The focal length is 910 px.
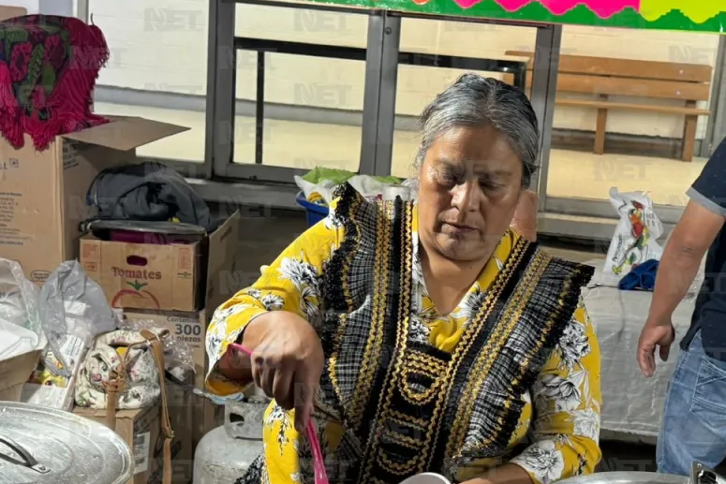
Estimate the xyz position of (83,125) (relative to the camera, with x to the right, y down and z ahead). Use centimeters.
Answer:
(-98, -41, 333)

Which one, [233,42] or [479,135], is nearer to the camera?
[479,135]

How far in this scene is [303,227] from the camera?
477cm

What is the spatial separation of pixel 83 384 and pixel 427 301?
1.66 m

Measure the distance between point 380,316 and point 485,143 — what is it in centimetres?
31

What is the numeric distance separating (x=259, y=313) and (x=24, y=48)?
7.43ft

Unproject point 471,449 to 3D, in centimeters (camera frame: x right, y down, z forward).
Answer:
(16, 31, 136)

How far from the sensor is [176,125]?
368 cm

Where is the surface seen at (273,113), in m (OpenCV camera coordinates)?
(-0.51, -0.74, 5.29)

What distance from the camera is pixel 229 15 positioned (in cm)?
472

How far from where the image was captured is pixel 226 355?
133 centimetres

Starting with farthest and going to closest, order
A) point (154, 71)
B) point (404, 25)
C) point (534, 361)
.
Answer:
1. point (154, 71)
2. point (404, 25)
3. point (534, 361)

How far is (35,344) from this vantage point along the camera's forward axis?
8.33 ft

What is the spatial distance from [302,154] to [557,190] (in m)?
1.45

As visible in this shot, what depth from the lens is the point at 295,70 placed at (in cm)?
501

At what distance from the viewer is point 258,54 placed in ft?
16.2

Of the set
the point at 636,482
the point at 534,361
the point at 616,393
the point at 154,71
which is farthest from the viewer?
the point at 154,71

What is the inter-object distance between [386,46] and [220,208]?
1270 millimetres

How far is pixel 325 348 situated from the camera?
56.3 inches

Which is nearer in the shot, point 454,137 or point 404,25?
point 454,137

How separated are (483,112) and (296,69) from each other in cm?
376

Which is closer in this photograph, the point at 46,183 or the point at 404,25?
the point at 46,183

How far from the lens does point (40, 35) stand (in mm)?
3294
